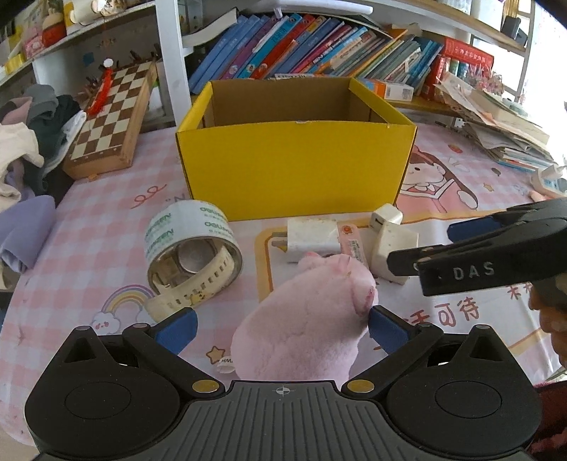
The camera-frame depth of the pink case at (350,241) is 26 centimetres.
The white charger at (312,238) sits 25 centimetres from the camera.
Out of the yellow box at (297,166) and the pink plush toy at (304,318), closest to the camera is the pink plush toy.
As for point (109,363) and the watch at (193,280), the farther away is the watch at (193,280).
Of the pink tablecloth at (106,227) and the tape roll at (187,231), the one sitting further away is the pink tablecloth.
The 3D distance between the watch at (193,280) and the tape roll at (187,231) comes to 4 centimetres.
